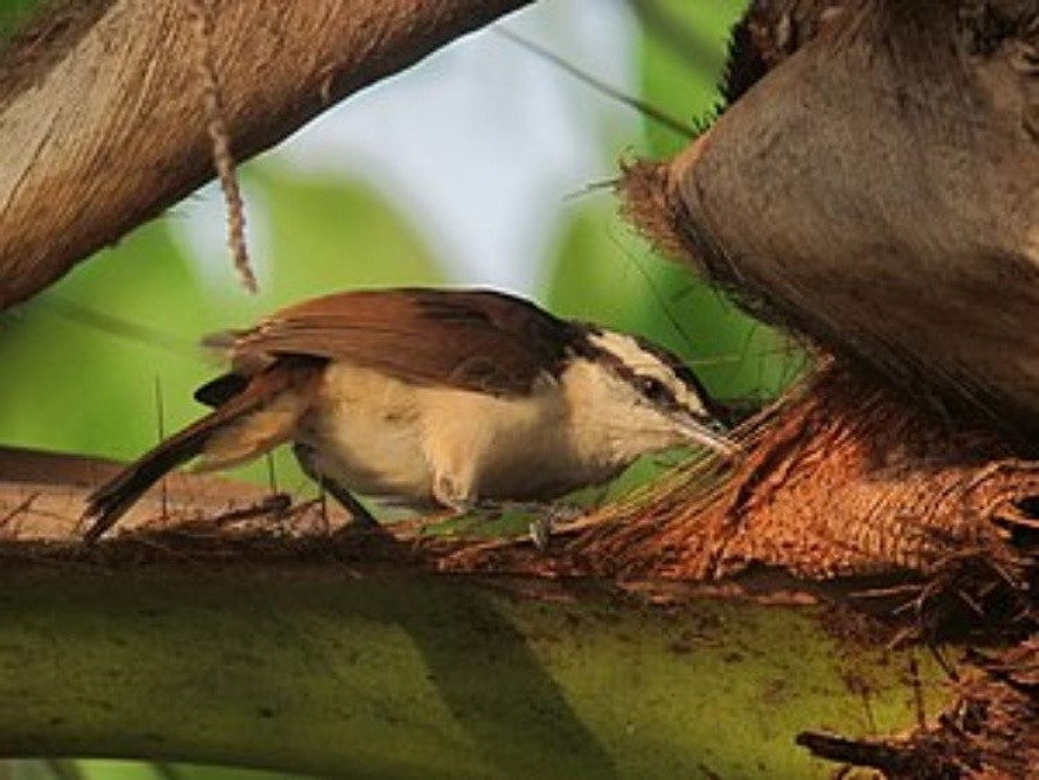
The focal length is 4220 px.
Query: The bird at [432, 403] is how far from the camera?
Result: 107.4 cm
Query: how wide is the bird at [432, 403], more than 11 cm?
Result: no
